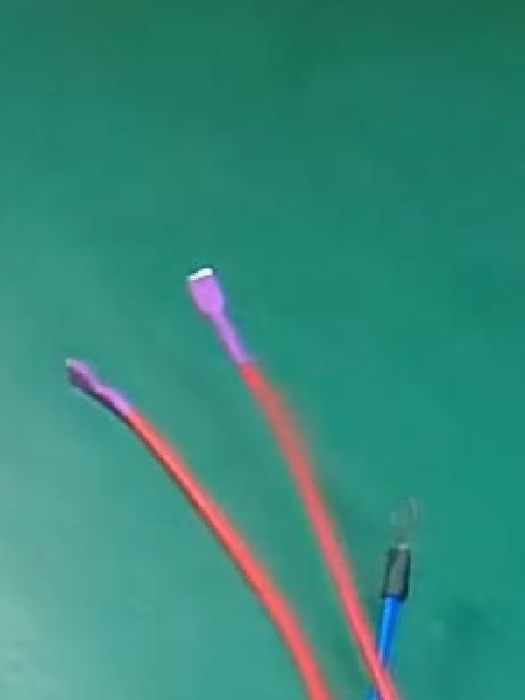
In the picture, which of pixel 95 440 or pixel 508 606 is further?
pixel 95 440

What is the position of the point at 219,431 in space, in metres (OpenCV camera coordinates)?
(-0.013, 0.025, 0.402)

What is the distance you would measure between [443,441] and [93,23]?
255mm

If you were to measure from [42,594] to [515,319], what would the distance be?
175 mm

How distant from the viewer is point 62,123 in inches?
20.10

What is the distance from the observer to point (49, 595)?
372 millimetres

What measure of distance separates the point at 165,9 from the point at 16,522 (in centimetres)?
24.9

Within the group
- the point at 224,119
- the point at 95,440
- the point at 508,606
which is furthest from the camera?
the point at 224,119

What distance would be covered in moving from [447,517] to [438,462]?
2.2 cm

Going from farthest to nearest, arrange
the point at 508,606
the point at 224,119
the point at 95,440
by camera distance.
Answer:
the point at 224,119 > the point at 95,440 > the point at 508,606

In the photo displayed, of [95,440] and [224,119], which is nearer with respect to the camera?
[95,440]

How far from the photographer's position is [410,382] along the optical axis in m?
0.41

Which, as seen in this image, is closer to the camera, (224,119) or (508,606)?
(508,606)

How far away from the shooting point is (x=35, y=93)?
20.77 inches

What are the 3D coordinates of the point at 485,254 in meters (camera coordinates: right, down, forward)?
(0.076, -0.032, 0.441)

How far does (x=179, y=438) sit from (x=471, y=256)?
0.394ft

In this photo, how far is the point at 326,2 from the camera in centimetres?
52.9

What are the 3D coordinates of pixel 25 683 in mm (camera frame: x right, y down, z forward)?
(-65, 91, 354)

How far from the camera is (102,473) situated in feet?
1.31

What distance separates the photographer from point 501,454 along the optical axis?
15.42 inches

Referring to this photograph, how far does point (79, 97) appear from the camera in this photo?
0.52 metres

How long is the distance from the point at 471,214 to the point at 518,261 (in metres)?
0.03

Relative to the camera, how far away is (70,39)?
547mm
